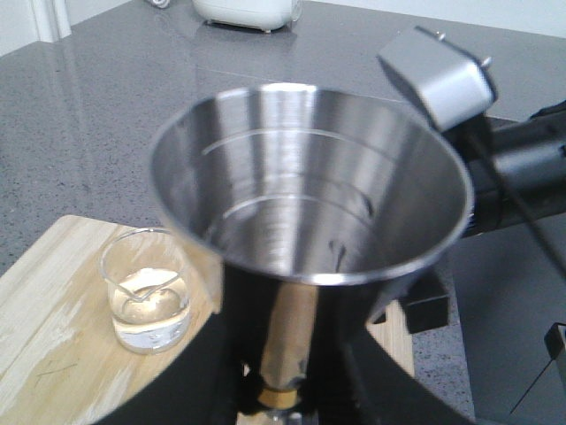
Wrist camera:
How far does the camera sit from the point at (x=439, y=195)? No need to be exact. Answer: 8cm.
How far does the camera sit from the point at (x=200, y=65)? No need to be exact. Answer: 72cm.
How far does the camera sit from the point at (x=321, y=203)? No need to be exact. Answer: 11cm.
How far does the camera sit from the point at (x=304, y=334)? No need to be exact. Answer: 7cm.
